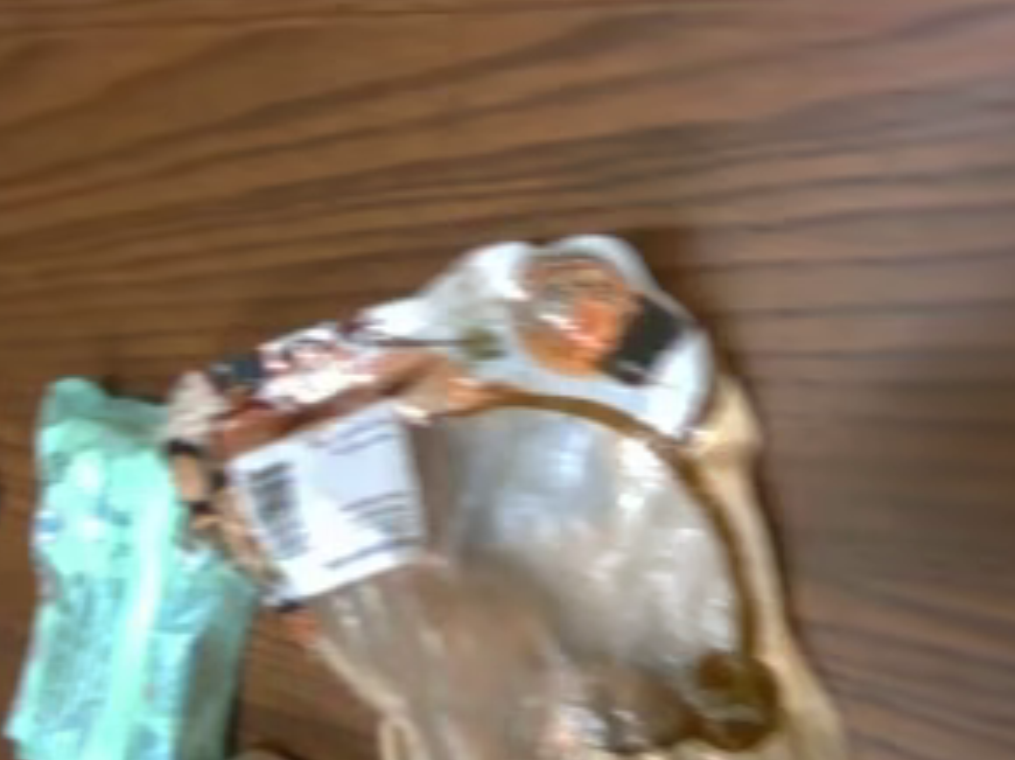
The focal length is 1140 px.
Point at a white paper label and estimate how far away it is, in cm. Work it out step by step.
Location: (327, 485)
Opposite edges: (255, 533), (413, 475)
Size in the image = √((413 − 255)² + (533 − 475)²) = 168 px
Real size ≈ 4.3 cm
Depth = focal length × real size ÷ size in the image = 1140 × 4.3 ÷ 168 = 29.2 cm
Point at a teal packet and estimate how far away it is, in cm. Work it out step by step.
Location: (117, 723)
Opposite edges: (41, 598), (246, 621)
Size in the image = √((246 − 41)² + (621 − 598)²) = 206 px
Real size ≈ 6.3 cm
Depth = focal length × real size ÷ size in the image = 1140 × 6.3 ÷ 206 = 34.9 cm
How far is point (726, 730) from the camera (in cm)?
26.6
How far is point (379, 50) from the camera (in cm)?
28.2
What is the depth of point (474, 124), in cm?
27.5
